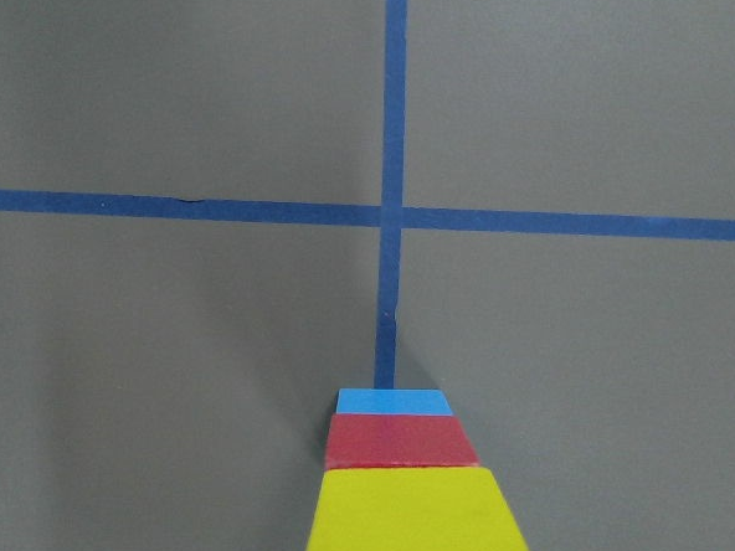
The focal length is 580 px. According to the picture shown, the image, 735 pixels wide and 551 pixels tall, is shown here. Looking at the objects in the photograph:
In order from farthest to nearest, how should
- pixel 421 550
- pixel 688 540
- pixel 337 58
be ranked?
1. pixel 688 540
2. pixel 337 58
3. pixel 421 550

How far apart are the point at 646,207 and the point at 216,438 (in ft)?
0.774

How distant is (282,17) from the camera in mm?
266

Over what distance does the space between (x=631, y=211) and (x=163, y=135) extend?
0.225 meters

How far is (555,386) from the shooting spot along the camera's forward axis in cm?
28.2

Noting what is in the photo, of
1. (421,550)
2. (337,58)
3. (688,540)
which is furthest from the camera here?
(688,540)

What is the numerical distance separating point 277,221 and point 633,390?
19.2 cm

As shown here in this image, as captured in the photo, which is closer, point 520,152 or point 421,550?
point 421,550

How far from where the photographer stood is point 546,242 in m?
0.276

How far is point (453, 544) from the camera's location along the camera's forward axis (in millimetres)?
140

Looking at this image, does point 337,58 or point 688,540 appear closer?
point 337,58

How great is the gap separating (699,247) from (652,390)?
0.073 metres

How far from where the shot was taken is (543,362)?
0.921 feet

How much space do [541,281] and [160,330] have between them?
18.6 centimetres

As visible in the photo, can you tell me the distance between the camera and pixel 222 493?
0.287m

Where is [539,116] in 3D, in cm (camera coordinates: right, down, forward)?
(8.1, -7.5, 27.0)

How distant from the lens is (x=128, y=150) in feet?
0.892

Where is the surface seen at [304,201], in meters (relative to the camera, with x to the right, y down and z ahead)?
(-0.030, -0.035, 0.274)

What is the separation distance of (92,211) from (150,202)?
28mm

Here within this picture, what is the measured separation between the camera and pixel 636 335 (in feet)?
0.917

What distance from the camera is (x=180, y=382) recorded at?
0.282 metres

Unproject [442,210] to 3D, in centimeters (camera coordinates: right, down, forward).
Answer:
(3.6, -3.1, 27.4)
